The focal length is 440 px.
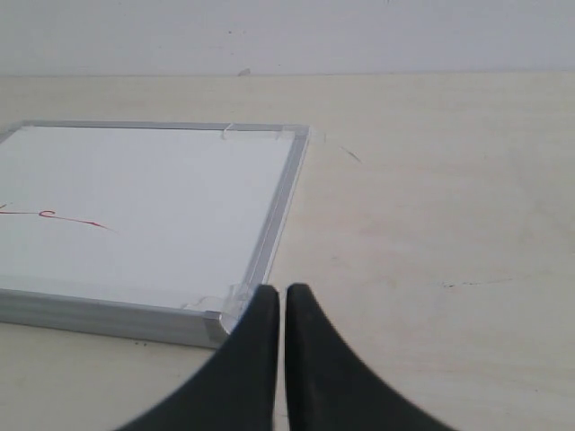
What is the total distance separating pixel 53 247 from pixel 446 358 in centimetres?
31.3

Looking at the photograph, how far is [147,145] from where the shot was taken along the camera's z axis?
492 mm

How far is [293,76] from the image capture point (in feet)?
2.139

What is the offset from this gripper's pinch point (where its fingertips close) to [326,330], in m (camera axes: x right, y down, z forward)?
(0.009, -0.005, -0.029)

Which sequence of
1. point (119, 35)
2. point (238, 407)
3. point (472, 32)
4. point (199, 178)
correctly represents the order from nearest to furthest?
1. point (238, 407)
2. point (199, 178)
3. point (472, 32)
4. point (119, 35)

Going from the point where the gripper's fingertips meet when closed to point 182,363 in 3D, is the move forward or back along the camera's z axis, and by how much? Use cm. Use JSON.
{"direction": "forward", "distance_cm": 16.5}

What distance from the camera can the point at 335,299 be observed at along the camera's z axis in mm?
315

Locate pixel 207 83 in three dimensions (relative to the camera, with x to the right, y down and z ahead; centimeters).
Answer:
(-11.6, -16.9, 65.8)

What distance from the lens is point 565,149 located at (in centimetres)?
43.2

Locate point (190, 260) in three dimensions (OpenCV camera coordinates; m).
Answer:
(-0.075, 0.049, 0.344)

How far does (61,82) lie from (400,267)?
628mm

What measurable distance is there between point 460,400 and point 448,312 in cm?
6.2

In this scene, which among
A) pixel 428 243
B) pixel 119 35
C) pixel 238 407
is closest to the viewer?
pixel 238 407

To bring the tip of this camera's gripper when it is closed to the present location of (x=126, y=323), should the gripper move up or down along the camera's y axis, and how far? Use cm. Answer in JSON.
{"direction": "down", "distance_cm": 5.2}

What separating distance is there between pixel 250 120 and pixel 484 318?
0.354 meters

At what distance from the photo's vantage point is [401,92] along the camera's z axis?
57.5 centimetres

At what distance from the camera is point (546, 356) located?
26.8 cm

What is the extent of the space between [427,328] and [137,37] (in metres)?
0.594

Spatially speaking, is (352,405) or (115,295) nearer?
(352,405)

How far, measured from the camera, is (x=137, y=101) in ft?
2.046

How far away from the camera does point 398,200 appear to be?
396mm

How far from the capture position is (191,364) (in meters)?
0.284

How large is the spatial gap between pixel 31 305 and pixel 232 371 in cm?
29.6

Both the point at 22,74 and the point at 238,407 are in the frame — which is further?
the point at 22,74

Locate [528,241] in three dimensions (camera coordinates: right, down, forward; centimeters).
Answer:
(18.6, 3.3, 34.2)

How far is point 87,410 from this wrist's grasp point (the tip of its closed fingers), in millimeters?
212

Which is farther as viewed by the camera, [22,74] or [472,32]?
[22,74]
